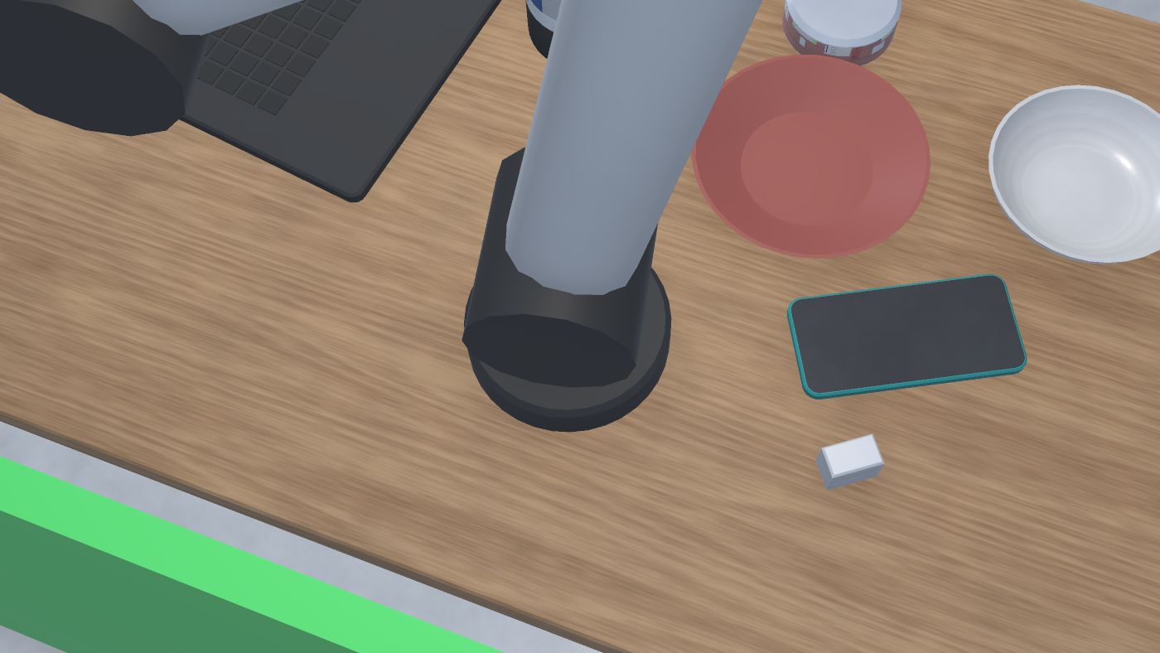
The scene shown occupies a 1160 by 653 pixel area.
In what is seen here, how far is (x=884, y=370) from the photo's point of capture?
0.90m

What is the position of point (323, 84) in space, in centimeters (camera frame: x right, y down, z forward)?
(-19.0, -17.9, 100.3)

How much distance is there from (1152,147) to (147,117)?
27.14 inches

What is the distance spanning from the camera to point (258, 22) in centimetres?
102.7

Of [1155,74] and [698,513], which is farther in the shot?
[1155,74]

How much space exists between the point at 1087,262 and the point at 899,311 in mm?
129

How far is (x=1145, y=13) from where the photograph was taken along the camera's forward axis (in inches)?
78.11

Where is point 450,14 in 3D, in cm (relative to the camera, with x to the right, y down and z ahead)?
(-9.9, -23.7, 102.8)

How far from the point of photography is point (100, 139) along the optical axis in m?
1.00

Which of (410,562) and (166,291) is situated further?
(166,291)

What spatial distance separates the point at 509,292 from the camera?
0.77m

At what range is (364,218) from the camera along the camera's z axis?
3.181ft

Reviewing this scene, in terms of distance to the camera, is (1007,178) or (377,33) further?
(377,33)

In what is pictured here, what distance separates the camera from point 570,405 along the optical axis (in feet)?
2.85

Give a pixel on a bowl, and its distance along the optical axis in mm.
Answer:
(1080, 173), 968 mm

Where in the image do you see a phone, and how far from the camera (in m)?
(906, 336), 0.914 m

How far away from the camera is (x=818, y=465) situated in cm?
88.3

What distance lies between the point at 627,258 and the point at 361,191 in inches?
11.65

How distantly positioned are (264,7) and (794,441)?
18.38 inches
